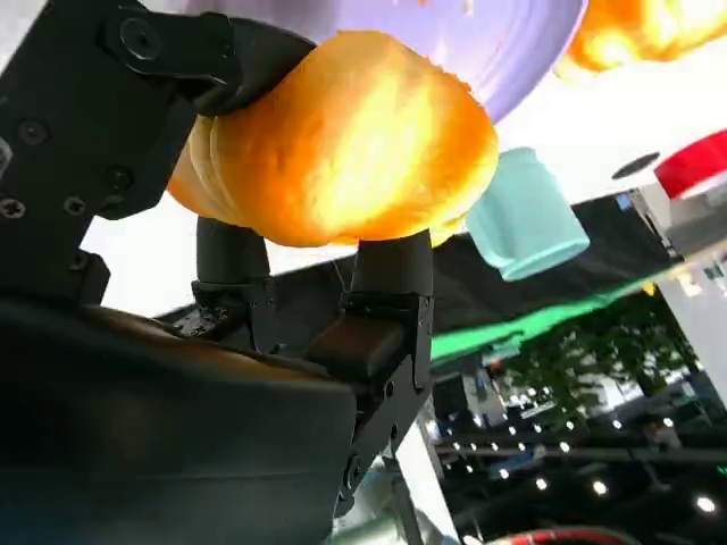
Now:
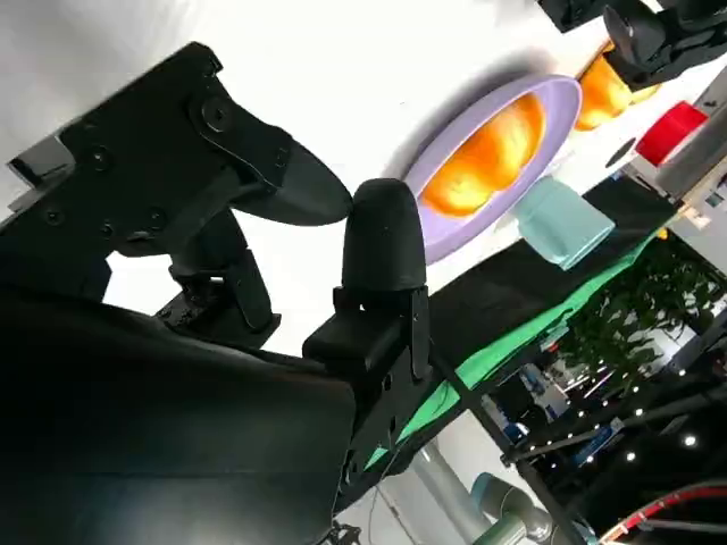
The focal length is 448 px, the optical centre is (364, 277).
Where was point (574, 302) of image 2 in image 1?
[529, 325]
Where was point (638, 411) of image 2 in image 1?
[564, 446]
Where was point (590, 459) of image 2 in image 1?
[504, 474]
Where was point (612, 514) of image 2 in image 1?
[504, 528]
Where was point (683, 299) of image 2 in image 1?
[644, 358]
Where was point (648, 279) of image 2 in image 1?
[618, 328]
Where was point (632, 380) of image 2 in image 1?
[569, 416]
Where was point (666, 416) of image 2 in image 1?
[587, 458]
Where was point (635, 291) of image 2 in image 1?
[602, 335]
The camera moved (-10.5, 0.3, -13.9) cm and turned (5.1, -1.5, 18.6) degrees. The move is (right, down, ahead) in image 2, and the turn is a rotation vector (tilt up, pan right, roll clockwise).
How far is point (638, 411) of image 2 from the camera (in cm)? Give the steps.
Match in image 1: (564, 446)
Lens distortion: small
With the camera's turn undone = (564, 446) rotated by (-5.1, 1.5, -18.6) degrees = (637, 416)
Shift in y = 416 − 411 = 5 px, too small to triangulate
Depth ≈ 446.2 cm
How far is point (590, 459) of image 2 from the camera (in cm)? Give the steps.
Match in image 1: (504, 474)
Lens distortion: small
With the camera's turn undone = (504, 474) rotated by (-5.1, 1.5, -18.6) degrees = (588, 464)
Shift in y = 464 − 459 = 5 px, too small to triangulate
Depth ≈ 459.1 cm
